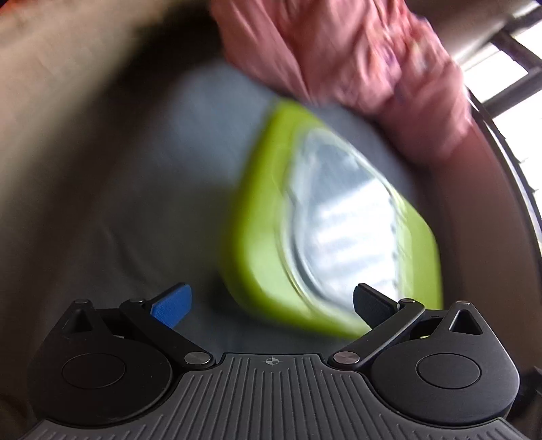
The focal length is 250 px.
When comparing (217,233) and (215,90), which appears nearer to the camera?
(217,233)

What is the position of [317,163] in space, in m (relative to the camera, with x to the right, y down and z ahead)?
(0.046, -0.061, 0.243)

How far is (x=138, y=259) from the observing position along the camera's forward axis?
0.251 m

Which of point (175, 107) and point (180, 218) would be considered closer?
point (180, 218)

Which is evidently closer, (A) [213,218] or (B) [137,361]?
(B) [137,361]

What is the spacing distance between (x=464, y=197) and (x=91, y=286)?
968mm

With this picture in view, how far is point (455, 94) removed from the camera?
53.4 cm

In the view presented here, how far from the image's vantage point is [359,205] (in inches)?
10.38

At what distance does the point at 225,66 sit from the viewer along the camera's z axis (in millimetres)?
480

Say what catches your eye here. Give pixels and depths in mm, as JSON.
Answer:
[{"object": "pink quilt", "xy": [355, 58], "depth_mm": 434}]

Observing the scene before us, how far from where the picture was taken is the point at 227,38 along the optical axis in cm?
46.2

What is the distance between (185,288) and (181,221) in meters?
0.191

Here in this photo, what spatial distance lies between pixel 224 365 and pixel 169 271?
0.231 meters

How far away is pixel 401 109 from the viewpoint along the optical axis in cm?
65.4

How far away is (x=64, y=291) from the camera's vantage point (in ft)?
0.662

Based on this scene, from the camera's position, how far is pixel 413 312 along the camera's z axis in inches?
3.25

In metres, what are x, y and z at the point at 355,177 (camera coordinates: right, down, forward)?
(0.099, -0.056, 0.280)

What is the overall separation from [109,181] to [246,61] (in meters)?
0.395
